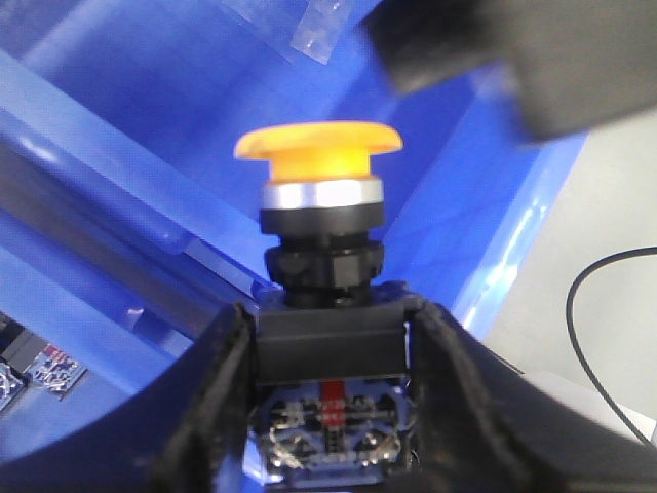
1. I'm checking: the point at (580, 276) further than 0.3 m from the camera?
Yes.
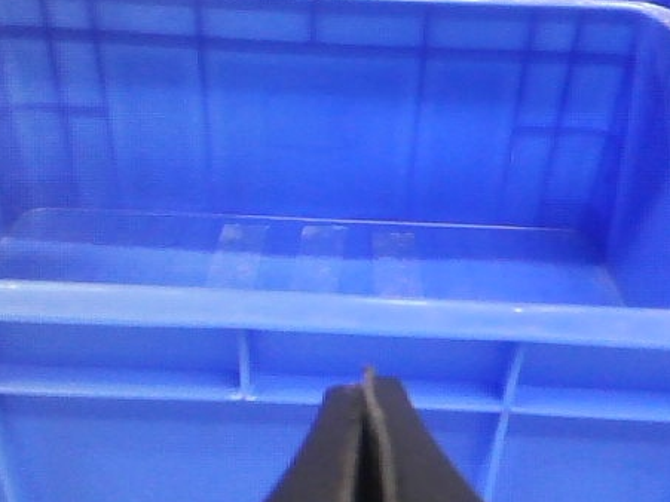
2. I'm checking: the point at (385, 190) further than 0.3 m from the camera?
Yes.
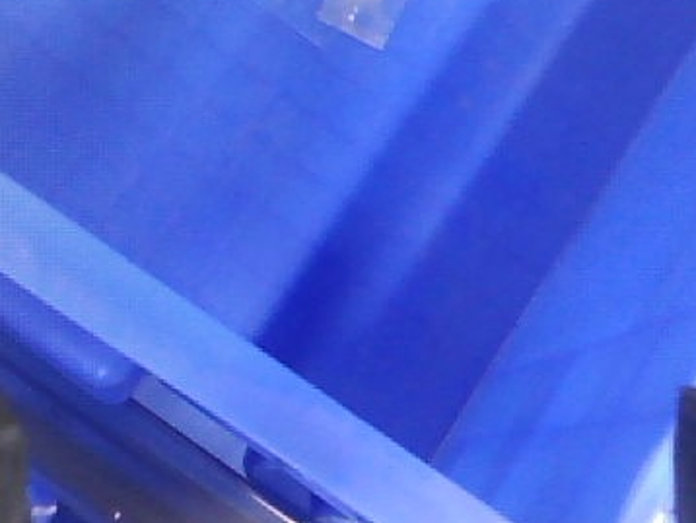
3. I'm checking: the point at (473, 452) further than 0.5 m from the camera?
No.
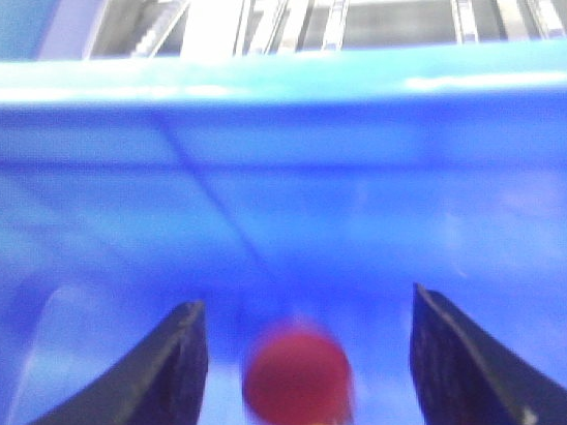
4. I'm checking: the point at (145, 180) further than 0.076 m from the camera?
Yes.
